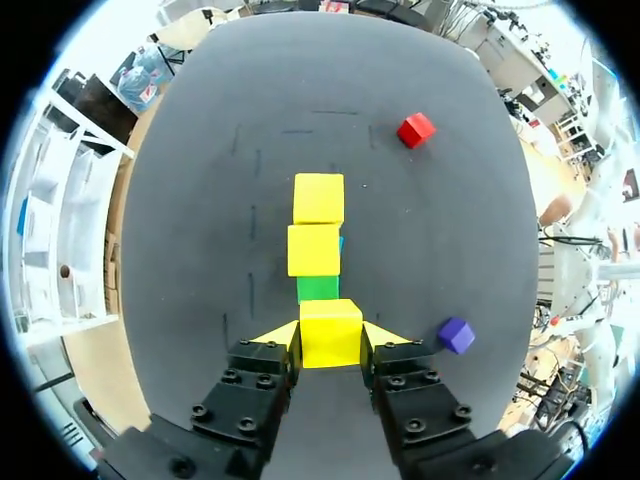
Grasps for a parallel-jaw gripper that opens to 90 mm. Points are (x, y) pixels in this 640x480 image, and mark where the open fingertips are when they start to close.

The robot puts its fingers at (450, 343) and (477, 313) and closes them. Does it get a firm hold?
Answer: No

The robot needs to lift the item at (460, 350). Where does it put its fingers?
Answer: [[437, 349], [466, 319]]

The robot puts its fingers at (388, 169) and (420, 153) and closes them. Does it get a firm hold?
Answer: No

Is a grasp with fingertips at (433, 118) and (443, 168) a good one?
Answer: No

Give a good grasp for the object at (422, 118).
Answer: [[395, 113], [430, 159]]

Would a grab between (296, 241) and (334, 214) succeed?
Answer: No

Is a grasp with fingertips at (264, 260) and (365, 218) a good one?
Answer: Yes

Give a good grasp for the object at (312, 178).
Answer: [[279, 230], [352, 232]]

